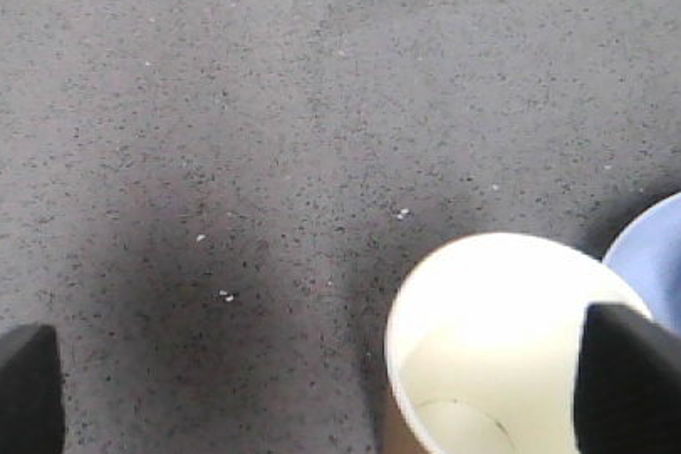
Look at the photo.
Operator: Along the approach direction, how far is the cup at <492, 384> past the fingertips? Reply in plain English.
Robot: Moving straight along its axis, the tool tip reaches the level of the cup at <492, 384> after 18.0 cm.
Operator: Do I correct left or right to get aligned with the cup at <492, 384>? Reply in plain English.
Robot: To reach the cup at <492, 384>, the hand has to go right.
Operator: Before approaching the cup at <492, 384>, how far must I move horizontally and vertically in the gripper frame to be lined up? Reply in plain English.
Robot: To center the cup at <492, 384> on the tool axis, the gripper moves 7.6 cm right and 13.8 cm down.
